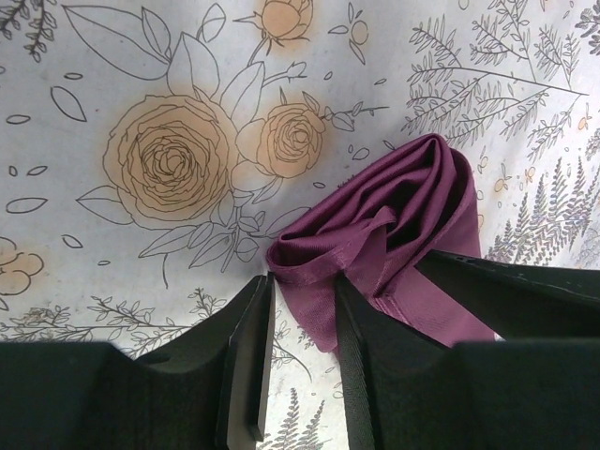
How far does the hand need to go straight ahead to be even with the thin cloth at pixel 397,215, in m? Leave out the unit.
0.024

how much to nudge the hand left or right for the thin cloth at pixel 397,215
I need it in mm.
38 to the right

